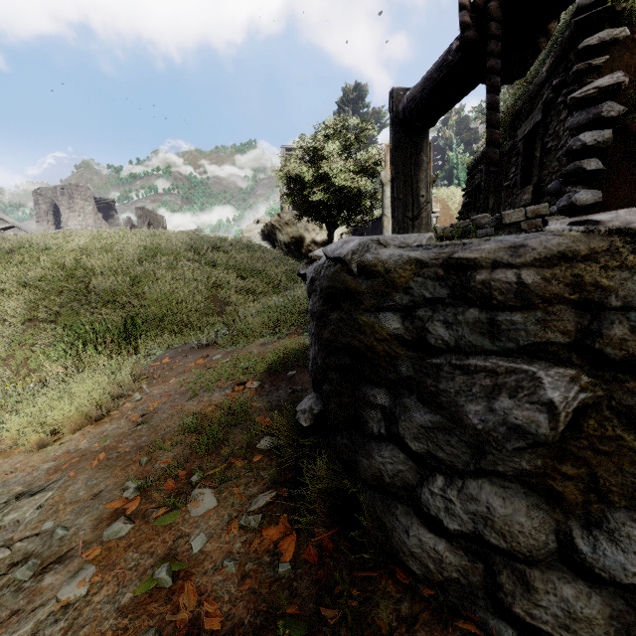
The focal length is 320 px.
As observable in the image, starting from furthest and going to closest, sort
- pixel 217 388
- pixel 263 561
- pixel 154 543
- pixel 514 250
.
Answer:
pixel 217 388
pixel 154 543
pixel 263 561
pixel 514 250

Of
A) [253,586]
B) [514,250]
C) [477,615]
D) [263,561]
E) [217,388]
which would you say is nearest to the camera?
[514,250]

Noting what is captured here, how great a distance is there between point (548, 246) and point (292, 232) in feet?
83.6

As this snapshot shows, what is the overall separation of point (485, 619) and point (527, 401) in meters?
0.59

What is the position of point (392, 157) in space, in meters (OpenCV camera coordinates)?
(0.55, -1.18, 2.35)

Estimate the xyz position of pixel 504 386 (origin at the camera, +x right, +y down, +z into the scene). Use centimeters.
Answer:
(38, 14, 65)

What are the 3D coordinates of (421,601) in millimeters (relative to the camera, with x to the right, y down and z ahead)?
(281, 768, 861)

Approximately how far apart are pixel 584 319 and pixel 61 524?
7.05ft

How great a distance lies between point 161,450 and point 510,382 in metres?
1.96

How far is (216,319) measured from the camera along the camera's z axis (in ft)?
18.5

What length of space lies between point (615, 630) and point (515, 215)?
368 cm

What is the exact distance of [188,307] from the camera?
588 centimetres

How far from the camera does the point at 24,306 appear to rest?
6418 mm

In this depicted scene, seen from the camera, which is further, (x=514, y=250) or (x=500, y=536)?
(x=500, y=536)

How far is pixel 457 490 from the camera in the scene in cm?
77

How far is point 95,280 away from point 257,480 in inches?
254

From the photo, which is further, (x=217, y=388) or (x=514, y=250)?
(x=217, y=388)

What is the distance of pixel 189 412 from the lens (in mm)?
2348

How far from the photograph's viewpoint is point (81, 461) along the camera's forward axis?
6.65 feet

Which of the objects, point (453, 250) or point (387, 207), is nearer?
point (453, 250)

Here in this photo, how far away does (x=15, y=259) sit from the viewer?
7.00 metres

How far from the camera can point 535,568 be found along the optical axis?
70 centimetres

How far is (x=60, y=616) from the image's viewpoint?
1052 mm
